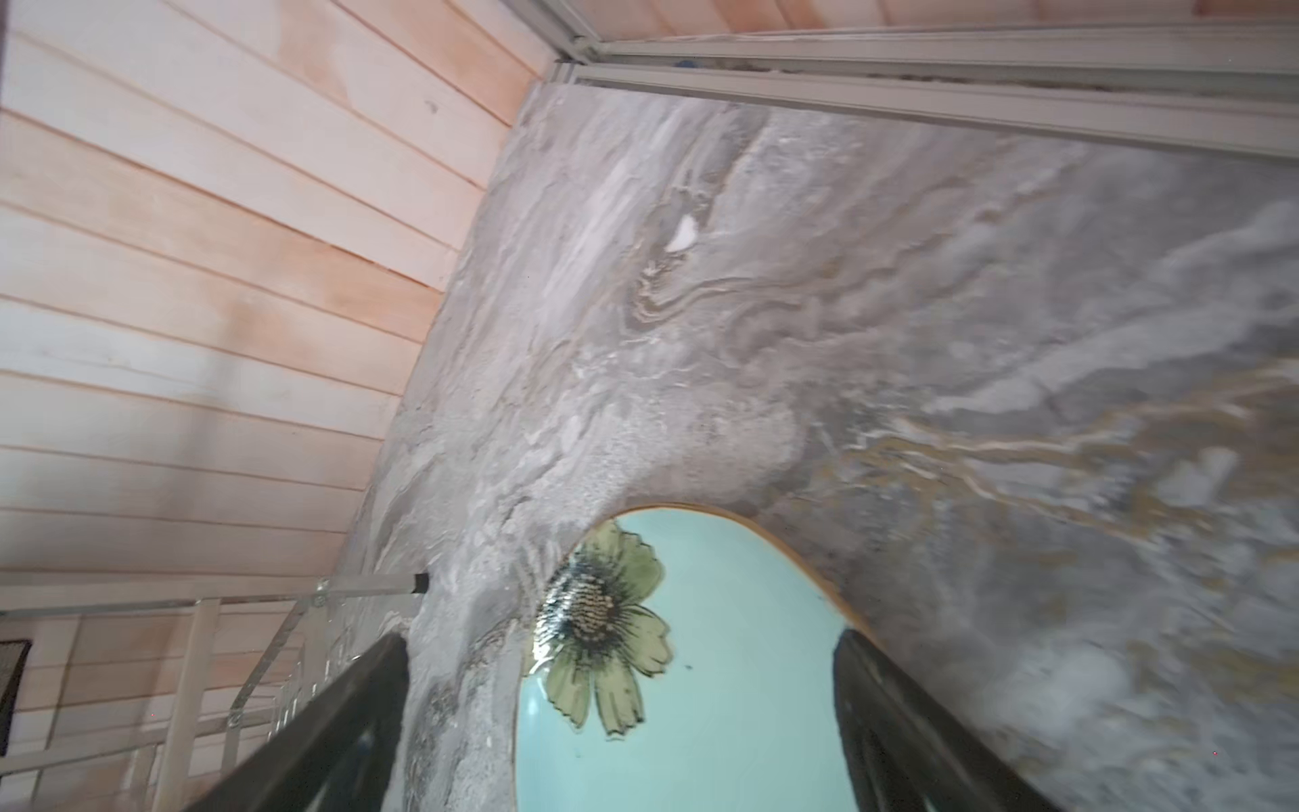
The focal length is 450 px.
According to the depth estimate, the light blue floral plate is 195 millimetres from the camera.
